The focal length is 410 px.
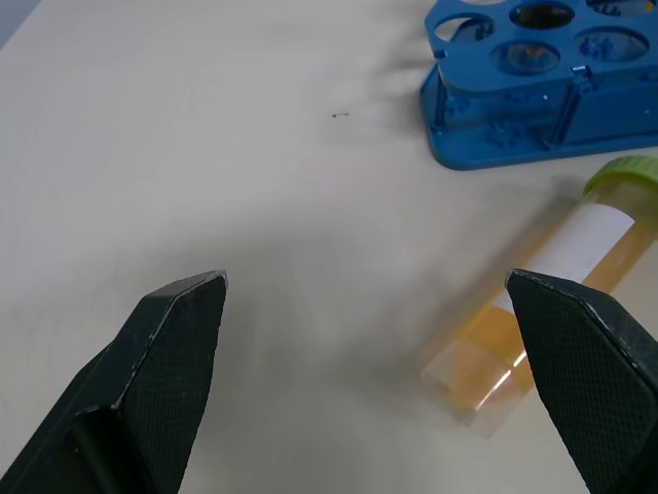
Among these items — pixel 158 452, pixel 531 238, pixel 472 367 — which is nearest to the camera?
pixel 158 452

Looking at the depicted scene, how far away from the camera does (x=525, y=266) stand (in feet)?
0.502

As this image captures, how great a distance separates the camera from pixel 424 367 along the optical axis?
5.74 inches

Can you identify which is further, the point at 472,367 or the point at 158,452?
the point at 472,367

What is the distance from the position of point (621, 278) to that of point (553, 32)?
0.380 ft

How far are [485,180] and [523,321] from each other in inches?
4.61

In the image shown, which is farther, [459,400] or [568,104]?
[568,104]

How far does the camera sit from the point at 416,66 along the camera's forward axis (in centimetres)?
25.3

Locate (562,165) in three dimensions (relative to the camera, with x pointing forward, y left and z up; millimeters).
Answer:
(196, -113, 40)

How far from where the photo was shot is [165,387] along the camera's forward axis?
0.067 meters

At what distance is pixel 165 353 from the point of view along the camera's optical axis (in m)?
0.067

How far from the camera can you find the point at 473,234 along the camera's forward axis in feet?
0.585

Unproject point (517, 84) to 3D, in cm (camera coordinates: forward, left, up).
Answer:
(17.0, -7.9, 6.9)

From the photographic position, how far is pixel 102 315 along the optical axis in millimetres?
177

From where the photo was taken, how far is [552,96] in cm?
19.1

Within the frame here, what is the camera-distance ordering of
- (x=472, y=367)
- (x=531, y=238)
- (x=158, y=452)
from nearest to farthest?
(x=158, y=452), (x=472, y=367), (x=531, y=238)

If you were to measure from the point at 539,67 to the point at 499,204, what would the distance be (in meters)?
0.061

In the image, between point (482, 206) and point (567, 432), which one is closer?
point (567, 432)

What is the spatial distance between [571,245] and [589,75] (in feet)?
0.258

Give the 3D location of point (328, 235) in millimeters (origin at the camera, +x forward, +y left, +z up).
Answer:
(187, 1, 6)

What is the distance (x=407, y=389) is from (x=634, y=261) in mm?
96

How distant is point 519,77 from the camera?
0.564 feet
